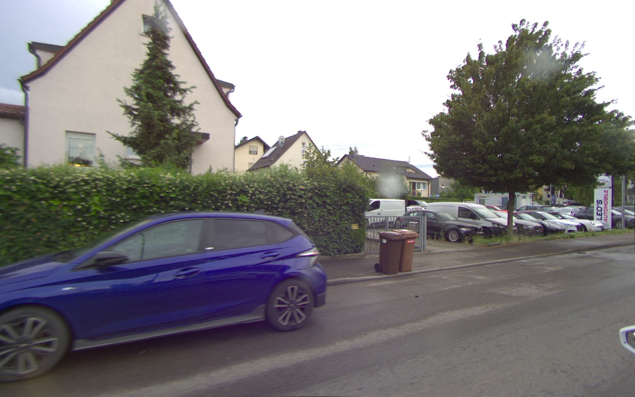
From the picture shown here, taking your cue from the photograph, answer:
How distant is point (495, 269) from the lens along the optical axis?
7862 millimetres

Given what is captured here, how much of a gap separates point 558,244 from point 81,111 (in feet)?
61.4

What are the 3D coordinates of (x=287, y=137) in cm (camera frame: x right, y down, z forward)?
(-405, -767, 4090)

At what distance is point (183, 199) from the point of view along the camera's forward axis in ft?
22.5

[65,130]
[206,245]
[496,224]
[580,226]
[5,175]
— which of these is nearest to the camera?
[206,245]

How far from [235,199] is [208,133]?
354 inches

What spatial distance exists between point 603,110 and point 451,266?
359 inches

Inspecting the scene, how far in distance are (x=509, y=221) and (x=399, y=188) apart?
22.8 metres

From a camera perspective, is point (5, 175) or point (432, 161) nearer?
point (5, 175)

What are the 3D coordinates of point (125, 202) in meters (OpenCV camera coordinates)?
(-3.84, 0.04, 6.41)

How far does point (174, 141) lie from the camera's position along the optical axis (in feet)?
29.1

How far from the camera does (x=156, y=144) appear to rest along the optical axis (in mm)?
8603

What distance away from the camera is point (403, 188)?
3755cm

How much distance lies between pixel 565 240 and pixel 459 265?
25.6 feet

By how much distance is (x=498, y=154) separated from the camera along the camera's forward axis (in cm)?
1234

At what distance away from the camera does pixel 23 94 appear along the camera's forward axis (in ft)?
38.7

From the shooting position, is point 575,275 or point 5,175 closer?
point 5,175

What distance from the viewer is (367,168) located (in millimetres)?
48538

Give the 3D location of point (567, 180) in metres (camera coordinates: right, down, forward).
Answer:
(9.79, -0.79, 12.87)

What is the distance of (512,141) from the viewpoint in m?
11.3

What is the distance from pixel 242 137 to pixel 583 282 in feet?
190

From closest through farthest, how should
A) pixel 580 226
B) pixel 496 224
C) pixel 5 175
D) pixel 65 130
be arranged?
pixel 5 175, pixel 65 130, pixel 496 224, pixel 580 226

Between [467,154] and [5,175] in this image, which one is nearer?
[5,175]
